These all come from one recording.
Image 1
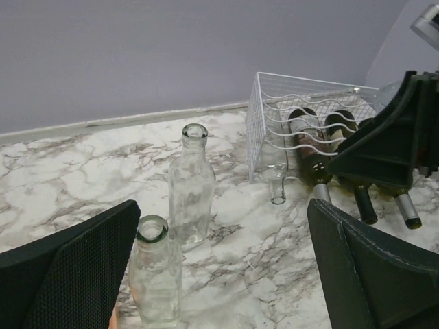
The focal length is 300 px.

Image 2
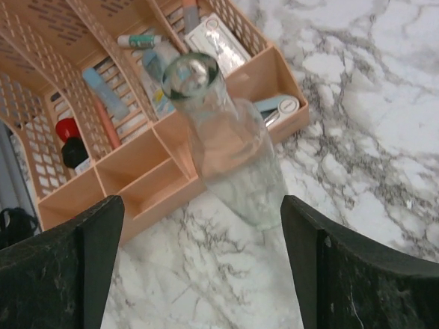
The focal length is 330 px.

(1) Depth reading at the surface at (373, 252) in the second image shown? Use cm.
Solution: approx. 8.2 cm
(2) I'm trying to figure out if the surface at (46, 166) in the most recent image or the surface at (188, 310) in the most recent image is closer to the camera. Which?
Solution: the surface at (188, 310) in the most recent image
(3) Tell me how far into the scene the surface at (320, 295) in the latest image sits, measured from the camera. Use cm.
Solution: approx. 9.7 cm
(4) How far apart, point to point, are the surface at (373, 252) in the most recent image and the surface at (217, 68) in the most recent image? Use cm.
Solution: approx. 10.3 cm
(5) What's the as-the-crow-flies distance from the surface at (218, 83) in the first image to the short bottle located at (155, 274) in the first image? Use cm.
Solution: approx. 56.5 cm
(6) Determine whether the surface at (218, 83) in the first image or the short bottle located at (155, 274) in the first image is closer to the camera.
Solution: the short bottle located at (155, 274) in the first image
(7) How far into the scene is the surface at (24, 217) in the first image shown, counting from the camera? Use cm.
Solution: approx. 52.9 cm
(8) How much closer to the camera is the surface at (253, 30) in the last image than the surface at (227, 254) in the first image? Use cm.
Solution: 14.8 cm
